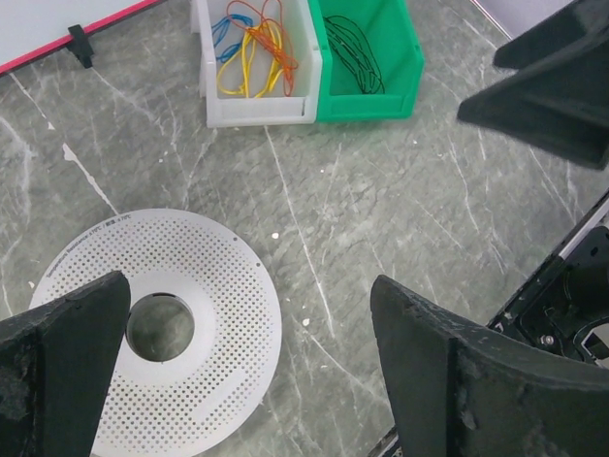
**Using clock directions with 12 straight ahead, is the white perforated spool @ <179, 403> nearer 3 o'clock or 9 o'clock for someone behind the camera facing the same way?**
9 o'clock

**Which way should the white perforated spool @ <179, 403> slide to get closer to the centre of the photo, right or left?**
right

